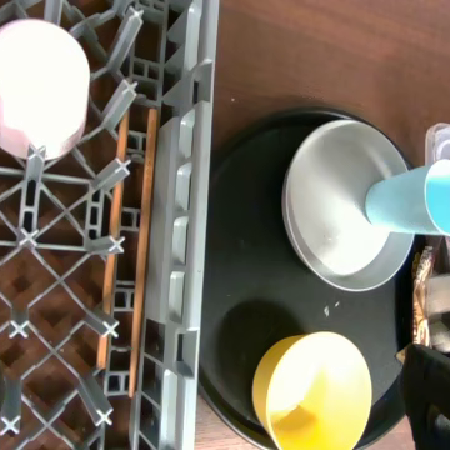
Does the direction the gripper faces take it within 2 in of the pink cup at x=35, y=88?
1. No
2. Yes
1
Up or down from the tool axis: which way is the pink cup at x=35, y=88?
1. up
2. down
1
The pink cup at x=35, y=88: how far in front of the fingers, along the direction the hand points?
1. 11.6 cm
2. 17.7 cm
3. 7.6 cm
2
